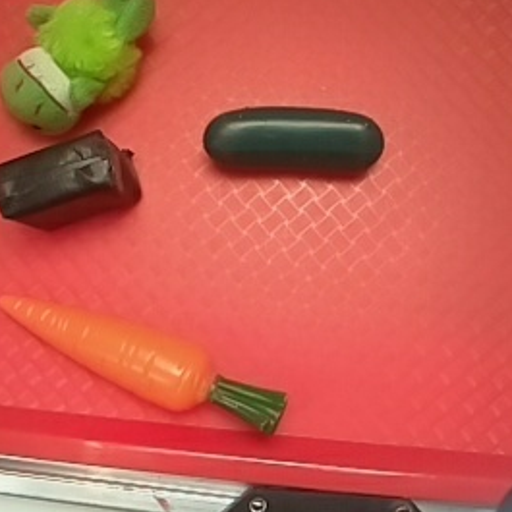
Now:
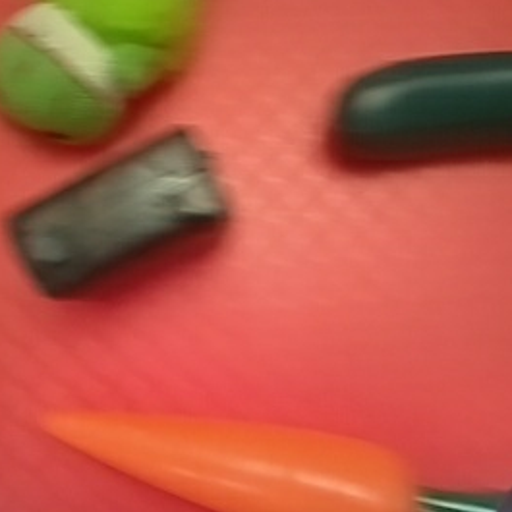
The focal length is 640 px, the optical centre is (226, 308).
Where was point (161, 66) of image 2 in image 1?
[104, 93]
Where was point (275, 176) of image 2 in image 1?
[170, 172]
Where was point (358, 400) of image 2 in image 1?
[199, 321]
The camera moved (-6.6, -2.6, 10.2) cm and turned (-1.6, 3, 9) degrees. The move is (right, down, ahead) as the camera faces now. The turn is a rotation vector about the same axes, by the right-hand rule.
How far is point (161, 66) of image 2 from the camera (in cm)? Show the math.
Same point in image 1: (104, 93)
Lens distortion: small
Corrected for the turn = (104, 93) rotated by (1.6, -3, -9) degrees = (33, 95)
Disparity in x = 33 - 161 = -128 px
Pixels from centre = 33 - 226 = -193 px
Depth = (focal length * move right - pixels from centre * move ahead) / disparity = (640 * (-6.6) - (-193) * 10.2) / (-128) = (-4224 - (-1968.6)) / (-128) = -2255.4 / (-128) = 17.6 cm
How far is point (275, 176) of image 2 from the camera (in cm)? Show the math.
Same point in image 1: (170, 172)
Lens distortion: small
Corrected for the turn = (170, 172) rotated by (1.6, -3, -9) degrees = (113, 166)
Disparity in x = 113 - 275 = -162 px
Pixels from centre = 113 - 226 = -113 px
Depth = (focal length * move right - pixels from centre * move ahead) / disparity = (640 * (-6.6) - (-113) * 10.2) / (-162) = (-4224 - (-1152.6)) / (-162) = -3071.4 / (-162) = 19.0 cm
